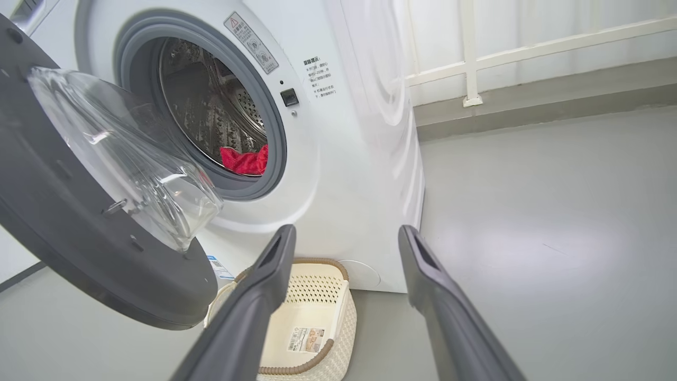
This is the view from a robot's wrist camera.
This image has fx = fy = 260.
Of the white railing at (529, 52) and the sticker at (306, 338), which sits deeper in the scene? The white railing is farther.
Estimate how far from the lens point (124, 250) is. Estimated at 0.213 m.
Let me know the depth of point (426, 100). I'd estimate 1.145 m.
